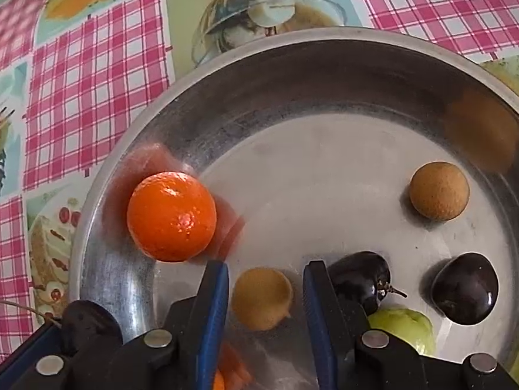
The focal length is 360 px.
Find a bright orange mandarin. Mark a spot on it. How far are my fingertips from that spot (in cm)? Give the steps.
Where the fingertips would meet: pixel (264, 274), depth ~ 12.9 cm
Bright orange mandarin: pixel (172, 216), depth ~ 14.6 cm
Ahead = object depth - fingertip depth = 14.6 - 12.9 = 1.7 cm
Right of the fingertips ~ -3.8 cm
Down from the fingertips ~ -1.9 cm
Straight-line distance = sqrt(ahead**2 + right**2 + down**2) = sqrt(1.7**2 + (-3.8)**2 + (-1.9)**2) = 4.6 cm
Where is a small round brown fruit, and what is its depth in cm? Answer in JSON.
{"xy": [262, 301], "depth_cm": 14.8}
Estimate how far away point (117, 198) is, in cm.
16.2
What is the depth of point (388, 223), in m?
0.158
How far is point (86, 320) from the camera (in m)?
0.124
